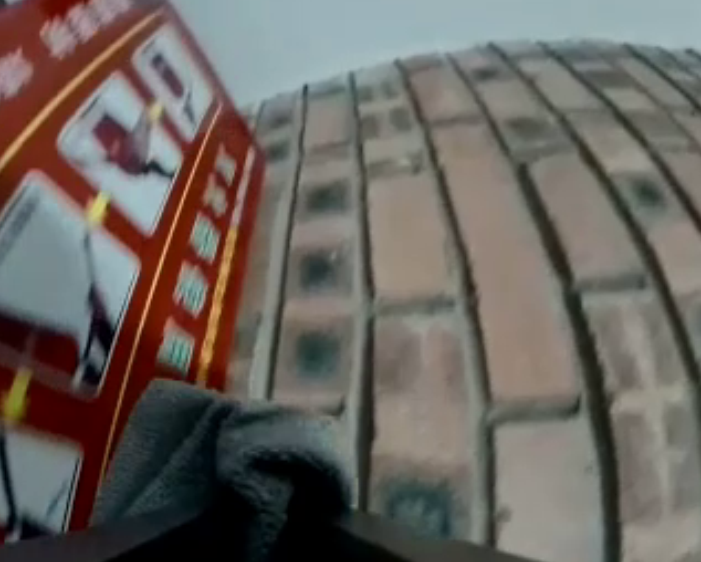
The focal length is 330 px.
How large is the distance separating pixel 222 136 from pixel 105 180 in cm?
12.7

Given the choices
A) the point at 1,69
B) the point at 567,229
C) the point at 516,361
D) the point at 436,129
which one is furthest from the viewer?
the point at 436,129

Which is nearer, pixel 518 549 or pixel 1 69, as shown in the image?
pixel 1 69

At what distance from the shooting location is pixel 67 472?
0.241ft

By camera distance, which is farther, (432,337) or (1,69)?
(432,337)

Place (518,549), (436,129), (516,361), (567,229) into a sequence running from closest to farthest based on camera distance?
(518,549) → (516,361) → (567,229) → (436,129)

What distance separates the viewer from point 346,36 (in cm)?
38.5

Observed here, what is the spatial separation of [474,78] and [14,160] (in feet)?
1.293

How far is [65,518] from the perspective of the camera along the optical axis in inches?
2.60

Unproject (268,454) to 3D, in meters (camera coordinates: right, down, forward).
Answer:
(-0.022, 0.051, 0.087)

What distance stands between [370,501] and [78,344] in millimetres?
145

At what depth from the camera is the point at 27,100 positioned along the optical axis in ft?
0.270

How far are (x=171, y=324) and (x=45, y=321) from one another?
2.48 inches

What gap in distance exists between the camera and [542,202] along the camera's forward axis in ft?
0.735

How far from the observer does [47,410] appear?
0.074 m

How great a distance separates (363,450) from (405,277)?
0.346 ft

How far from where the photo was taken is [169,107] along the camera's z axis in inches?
6.73

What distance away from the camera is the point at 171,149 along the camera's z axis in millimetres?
168

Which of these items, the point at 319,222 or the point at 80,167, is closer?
the point at 80,167

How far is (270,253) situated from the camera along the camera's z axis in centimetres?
25.1

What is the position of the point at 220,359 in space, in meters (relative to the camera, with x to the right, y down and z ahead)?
(-0.072, 0.043, 0.172)

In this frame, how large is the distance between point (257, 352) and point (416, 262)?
0.380 ft

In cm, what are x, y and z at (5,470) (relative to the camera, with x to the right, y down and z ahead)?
(-9.7, 5.3, 5.4)
